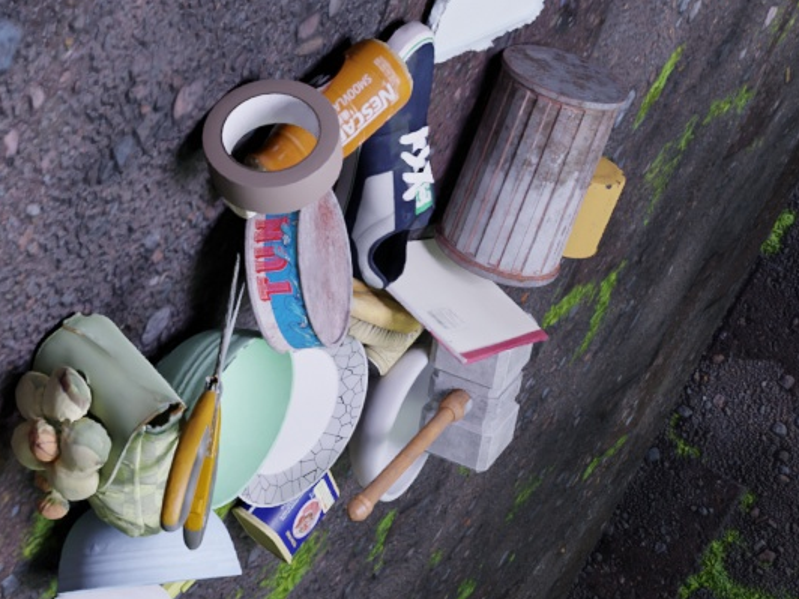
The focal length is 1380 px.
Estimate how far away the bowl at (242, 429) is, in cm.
109.5
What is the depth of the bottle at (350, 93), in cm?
101.4
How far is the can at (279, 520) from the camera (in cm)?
142.0
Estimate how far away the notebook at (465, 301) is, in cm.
132.1
